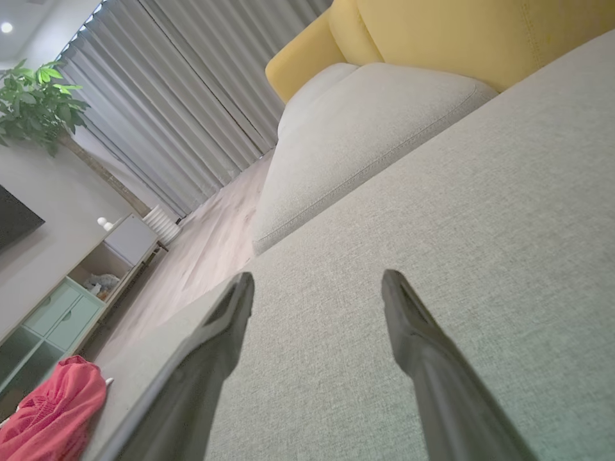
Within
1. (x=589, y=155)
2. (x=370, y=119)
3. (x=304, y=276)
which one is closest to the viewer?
(x=589, y=155)

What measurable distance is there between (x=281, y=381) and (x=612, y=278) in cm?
21.3

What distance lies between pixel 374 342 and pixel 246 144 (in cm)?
369.1

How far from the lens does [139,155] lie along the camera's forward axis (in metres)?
3.744

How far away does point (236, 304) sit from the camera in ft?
0.292

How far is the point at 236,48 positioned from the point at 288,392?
3.671 m

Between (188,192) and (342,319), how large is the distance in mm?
4010

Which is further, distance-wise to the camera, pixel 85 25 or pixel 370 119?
pixel 85 25

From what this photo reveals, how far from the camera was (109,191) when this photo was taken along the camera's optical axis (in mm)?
3352

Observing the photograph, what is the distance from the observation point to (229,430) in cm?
22.9

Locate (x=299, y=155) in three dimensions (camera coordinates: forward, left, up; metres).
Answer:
(0.821, 0.020, 0.188)

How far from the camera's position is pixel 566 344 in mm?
145

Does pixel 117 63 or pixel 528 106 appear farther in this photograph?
pixel 117 63

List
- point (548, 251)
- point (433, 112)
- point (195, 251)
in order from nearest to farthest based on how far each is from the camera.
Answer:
point (548, 251) < point (433, 112) < point (195, 251)

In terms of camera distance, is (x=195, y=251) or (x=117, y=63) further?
(x=117, y=63)

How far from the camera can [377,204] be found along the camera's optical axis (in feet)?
1.144

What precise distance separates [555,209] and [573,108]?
13.5cm

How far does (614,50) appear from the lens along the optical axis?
1.025 feet

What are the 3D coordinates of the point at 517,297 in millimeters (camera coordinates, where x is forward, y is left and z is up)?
(175, -120, -38)

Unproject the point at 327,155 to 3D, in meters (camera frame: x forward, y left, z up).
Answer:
(0.695, -0.043, 0.161)

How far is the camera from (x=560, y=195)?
0.682ft

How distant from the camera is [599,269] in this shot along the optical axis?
159 millimetres

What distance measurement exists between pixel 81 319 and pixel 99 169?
1681 millimetres
